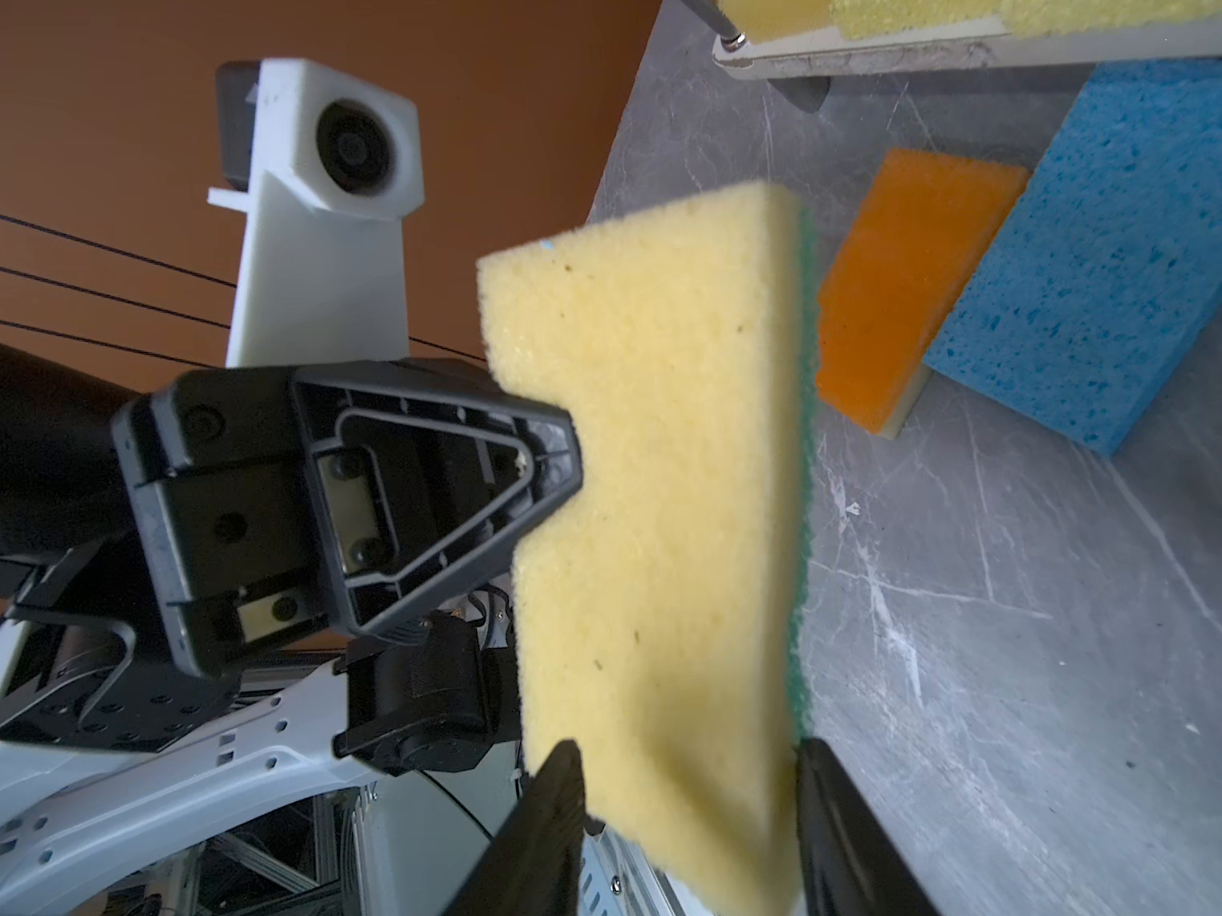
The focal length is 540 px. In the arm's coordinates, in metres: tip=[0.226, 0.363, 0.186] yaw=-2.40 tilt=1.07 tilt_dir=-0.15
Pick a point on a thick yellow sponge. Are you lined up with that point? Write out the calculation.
Thick yellow sponge: pixel (639, 317)
Where the gripper would land, going straight down: (698, 761)
Gap right in the image ≈ 0.010 m (measured in the arm's xy plane; from this camera angle, the point appears left of the landing spot)
Gap up in the image ≈ 0.071 m
Image right, in the arm's axes = (cos(yaw), sin(yaw)) = (cos(-2.40), sin(-2.40)) = (-0.737, -0.675)
Image up, in the arm's axes = (-sin(yaw), cos(yaw)) = (0.675, -0.737)
Move = gap right × image right + gap up × image up = 0.010 × (-0.737, -0.675) + 0.071 × (0.675, -0.737) = (0.041, -0.059) m
Goal = tip + move = (0.226, 0.363) + (0.041, -0.059) = (0.267, 0.304) m
Distance to move = √(0.041² + (-0.059)²) = 0.072 m
Lined up (within 0.02 m)? 0.072 ≥ 0.02, so no
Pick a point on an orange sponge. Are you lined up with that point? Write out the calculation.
Orange sponge: pixel (939, 203)
Where the gripper would land, going straight down: (698, 761)
Gap right in the image ≈ 0.006 m
Gap up in the image ≈ 0.189 m
Image right, in the arm's axes = (cos(yaw), sin(yaw)) = (cos(-2.40), sin(-2.40)) = (-0.737, -0.675)
Image up, in the arm's axes = (-sin(yaw), cos(yaw)) = (0.675, -0.737)
Move = gap right × image right + gap up × image up = 0.006 × (-0.737, -0.675) + 0.189 × (0.675, -0.737) = (0.123, -0.143) m
Goal = tip + move = (0.226, 0.363) + (0.123, -0.143) = (0.349, 0.220) m
Distance to move = √(0.123² + (-0.143)²) = 0.189 m
Lined up (within 0.02 m)? 0.189 ≥ 0.02, so no
